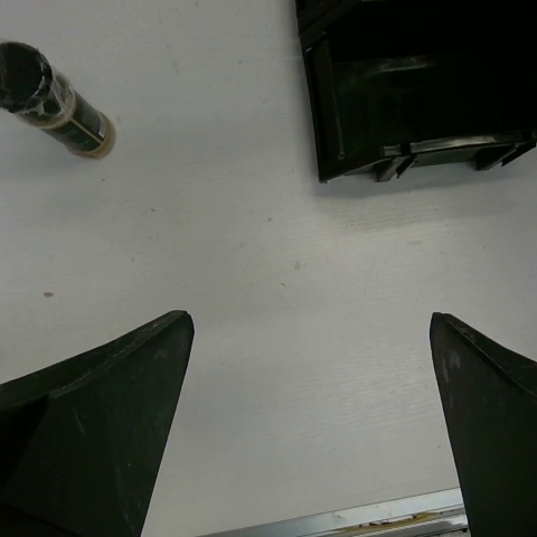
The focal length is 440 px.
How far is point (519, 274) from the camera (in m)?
0.382
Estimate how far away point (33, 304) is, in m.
0.346
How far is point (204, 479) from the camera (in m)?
0.349
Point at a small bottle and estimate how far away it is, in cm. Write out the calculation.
Position in the image: (18, 81)
Endpoints: (28, 122), (69, 80)
Apparent span = sqrt((69 - 28)^2 + (122 - 80)^2) = 59 px
True span: about 3.7 cm
Distance = focal length * true span / apparent span = 440 * 3.7 / 59 = 27.6 cm
